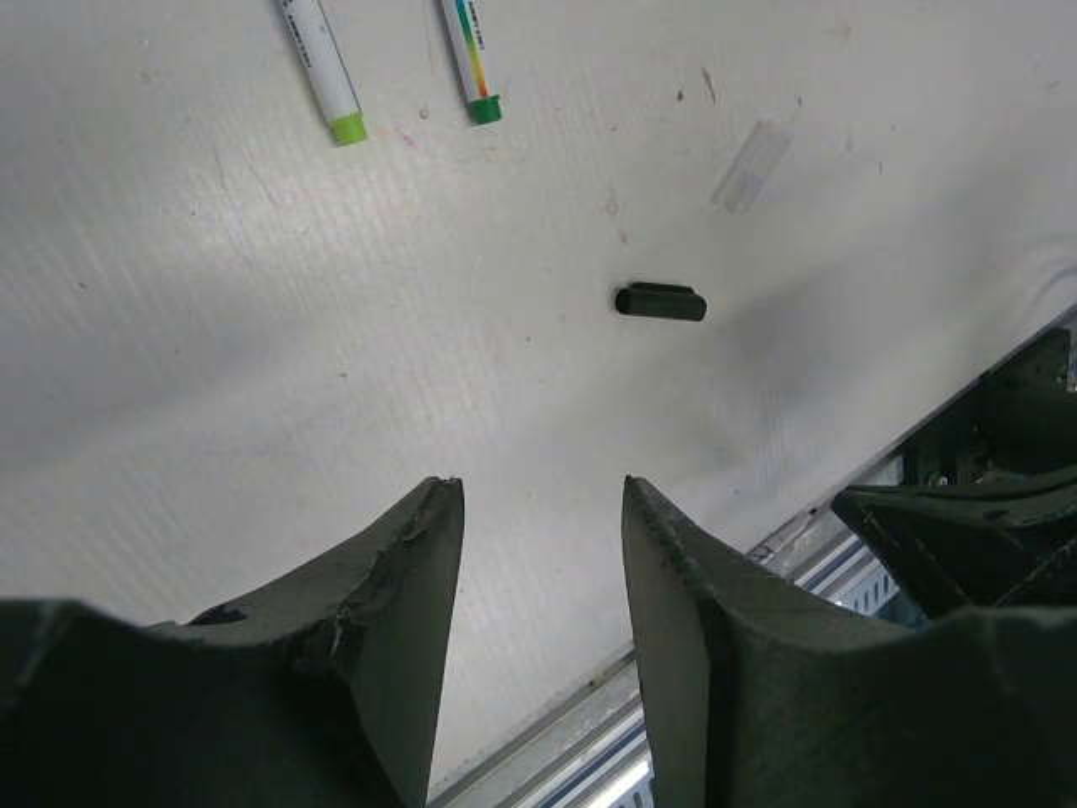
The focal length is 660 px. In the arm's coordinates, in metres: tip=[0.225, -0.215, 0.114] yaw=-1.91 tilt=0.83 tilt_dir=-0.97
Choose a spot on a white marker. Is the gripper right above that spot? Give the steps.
White marker: pixel (308, 24)
Where the gripper would land: (389, 406)
Gap right in the picture ≈ -0.022 m
Gap up in the picture ≈ 0.114 m
Picture right, in the arm's axes = (cos(yaw), sin(yaw)) = (cos(-1.91), sin(-1.91)) = (-0.333, -0.943)
Picture up, in the arm's axes = (-sin(yaw), cos(yaw)) = (0.943, -0.333)
Move = gap right · picture right + gap up · picture up = -0.022 · (-0.333, -0.943) + 0.114 · (0.943, -0.333) = (0.115, -0.017) m
Goal = tip + move = (0.225, -0.215) + (0.115, -0.017) = (0.340, -0.232) m
Length of the move = √(0.115² + (-0.017)²) = 0.116 m
Lined up (within 0.02 m)? 0.116 ≥ 0.02, so no
